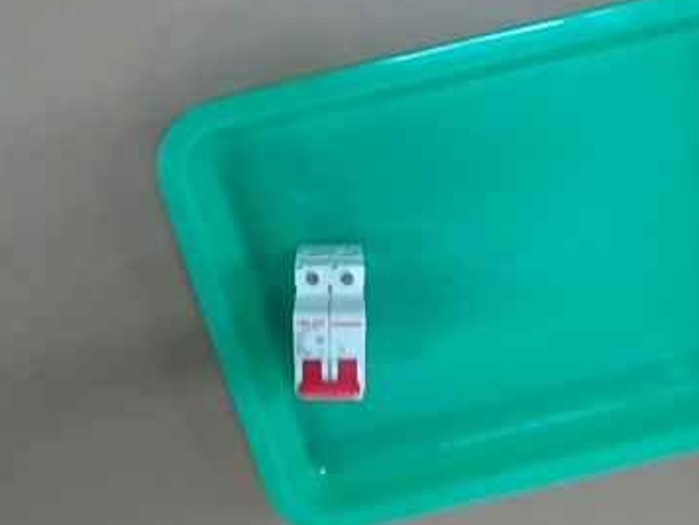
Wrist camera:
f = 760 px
The distance between the camera and the point at (x=668, y=8) comes out to 37.0cm.
Straight-line distance, the point at (x=67, y=354) to the point at (x=370, y=138): 21.6cm.
Weighing the point at (x=242, y=97) against the point at (x=487, y=398) for camera distance, the nearer is the point at (x=242, y=97).
The distance from the camera to the point at (x=558, y=486) is 48.6cm.
How much farther the point at (x=362, y=455) is than the point at (x=370, y=138) from the camera: 6.2cm.
By my estimate, the point at (x=67, y=354) is 44.9cm from the camera.
